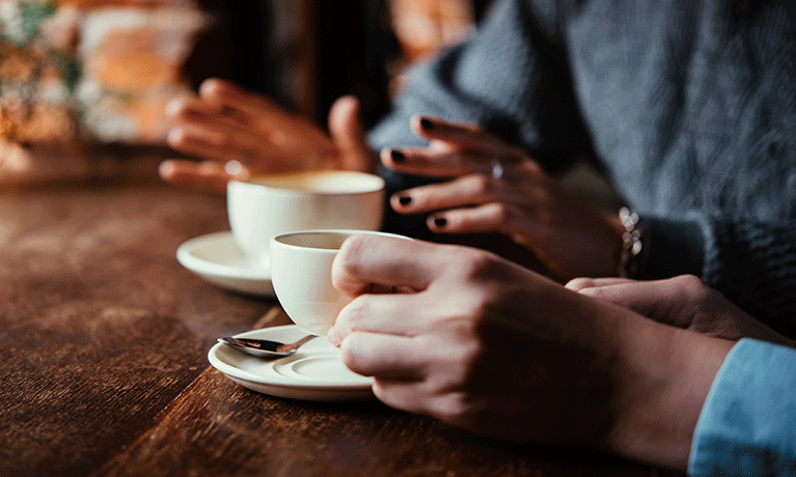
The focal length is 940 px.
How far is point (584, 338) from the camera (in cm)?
41.2
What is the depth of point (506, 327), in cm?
40.3
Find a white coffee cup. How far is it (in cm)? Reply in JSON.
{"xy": [302, 206], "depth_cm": 61.8}
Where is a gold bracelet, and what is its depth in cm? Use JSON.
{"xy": [630, 244], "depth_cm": 70.4}
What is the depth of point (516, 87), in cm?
89.9
